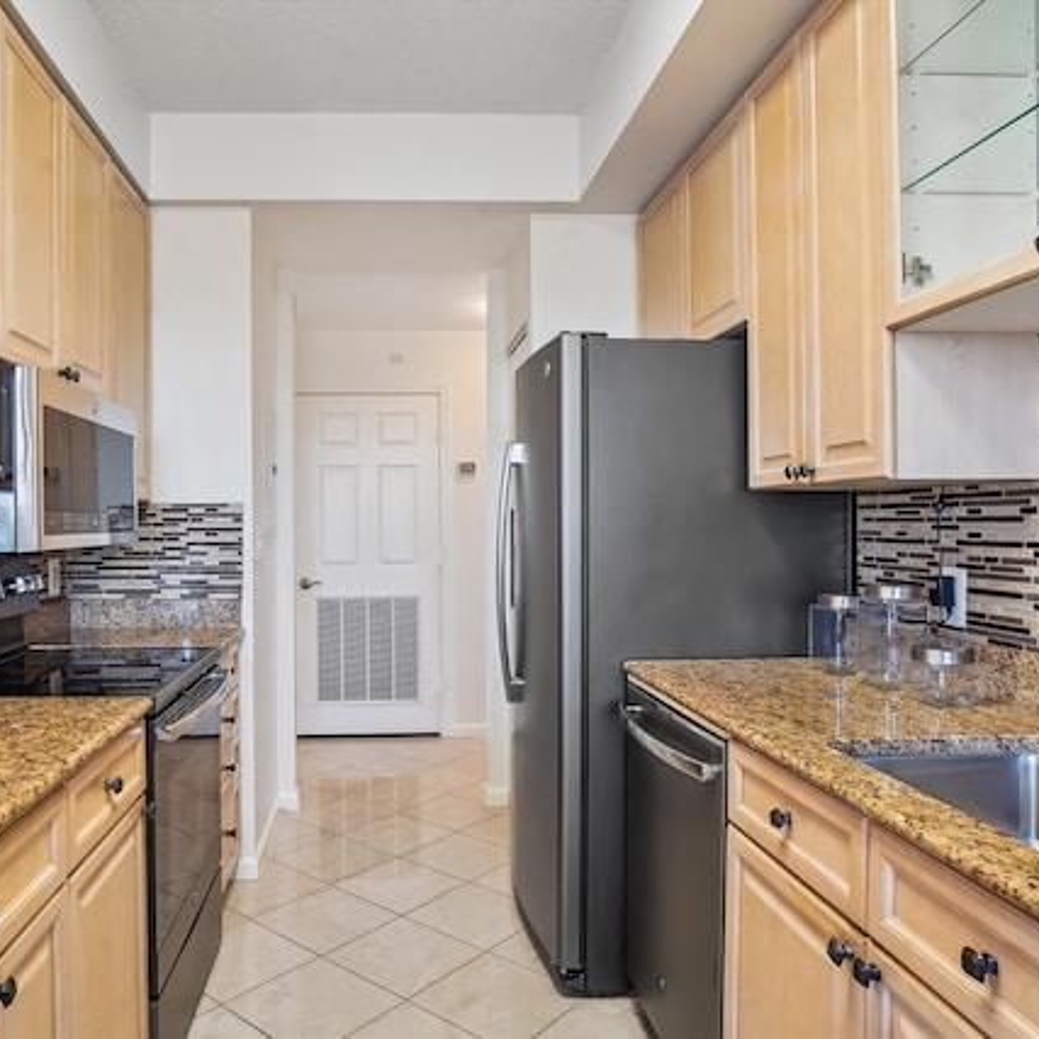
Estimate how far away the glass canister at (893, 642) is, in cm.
183.4
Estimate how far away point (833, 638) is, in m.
1.908
